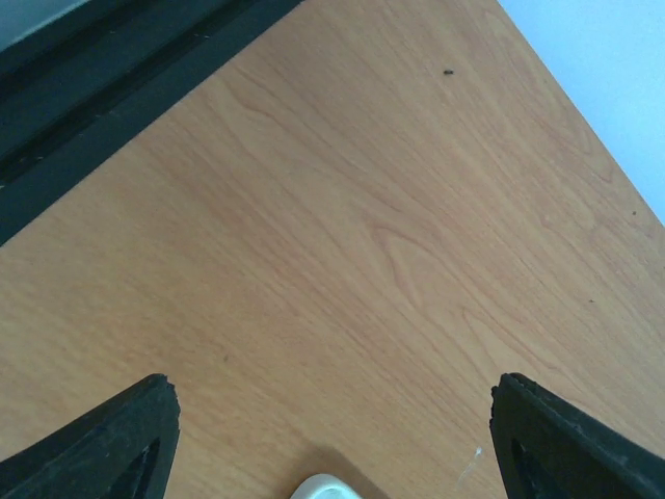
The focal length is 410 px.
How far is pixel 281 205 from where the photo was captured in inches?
7.36

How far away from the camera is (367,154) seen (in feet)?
0.699

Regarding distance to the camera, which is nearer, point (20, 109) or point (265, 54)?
point (20, 109)

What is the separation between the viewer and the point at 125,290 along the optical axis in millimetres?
153

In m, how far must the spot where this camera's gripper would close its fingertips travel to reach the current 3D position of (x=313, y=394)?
0.089

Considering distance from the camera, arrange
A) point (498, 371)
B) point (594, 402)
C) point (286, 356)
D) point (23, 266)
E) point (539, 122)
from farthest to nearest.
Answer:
point (539, 122)
point (594, 402)
point (498, 371)
point (286, 356)
point (23, 266)

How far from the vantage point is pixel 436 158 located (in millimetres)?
235

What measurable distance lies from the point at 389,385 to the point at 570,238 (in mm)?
177

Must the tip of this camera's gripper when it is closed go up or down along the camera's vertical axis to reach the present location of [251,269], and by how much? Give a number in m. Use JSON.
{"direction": "up", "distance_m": 0.027}

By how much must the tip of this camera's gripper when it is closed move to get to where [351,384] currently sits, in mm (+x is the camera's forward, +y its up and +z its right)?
(93, -27, 9)

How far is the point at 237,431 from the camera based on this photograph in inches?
6.39

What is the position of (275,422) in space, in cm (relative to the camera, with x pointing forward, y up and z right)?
(17.0, -7.2, -2.2)

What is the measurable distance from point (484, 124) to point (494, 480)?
0.209m

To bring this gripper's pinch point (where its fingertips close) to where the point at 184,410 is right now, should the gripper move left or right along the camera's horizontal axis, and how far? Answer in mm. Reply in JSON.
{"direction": "left", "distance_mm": 57}

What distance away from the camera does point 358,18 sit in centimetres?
22.6

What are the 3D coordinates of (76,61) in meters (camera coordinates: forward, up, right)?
(0.164, 0.077, -0.103)

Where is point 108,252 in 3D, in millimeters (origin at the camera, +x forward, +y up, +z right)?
(152, 0, -83)

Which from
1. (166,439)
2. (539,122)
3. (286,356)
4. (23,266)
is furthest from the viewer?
(539,122)

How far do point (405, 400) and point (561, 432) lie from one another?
14.1cm

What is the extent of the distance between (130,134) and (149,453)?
0.128 meters

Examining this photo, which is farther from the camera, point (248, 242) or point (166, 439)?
point (248, 242)

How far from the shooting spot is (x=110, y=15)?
17.4 centimetres

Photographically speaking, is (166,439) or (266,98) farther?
(266,98)

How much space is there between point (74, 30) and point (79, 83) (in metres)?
0.025

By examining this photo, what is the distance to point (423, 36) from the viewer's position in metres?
0.247

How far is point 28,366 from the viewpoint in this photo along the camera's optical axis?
13.6 centimetres

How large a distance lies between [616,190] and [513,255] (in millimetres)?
138
